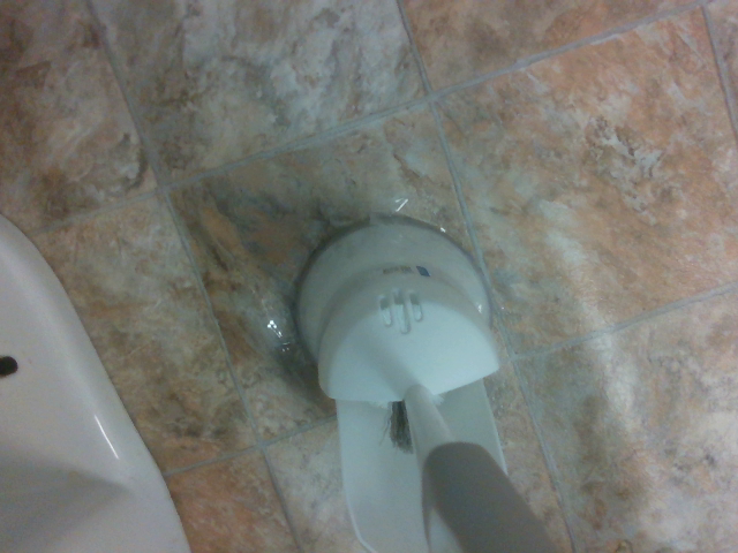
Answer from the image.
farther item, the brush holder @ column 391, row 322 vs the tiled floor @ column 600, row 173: The tiled floor
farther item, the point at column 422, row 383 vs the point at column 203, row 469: The point at column 203, row 469
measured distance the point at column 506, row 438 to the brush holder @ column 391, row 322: 220mm
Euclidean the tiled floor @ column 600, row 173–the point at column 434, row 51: 139mm
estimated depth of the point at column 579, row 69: 464mm
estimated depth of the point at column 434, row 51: 462mm
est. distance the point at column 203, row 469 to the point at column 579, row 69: 382mm
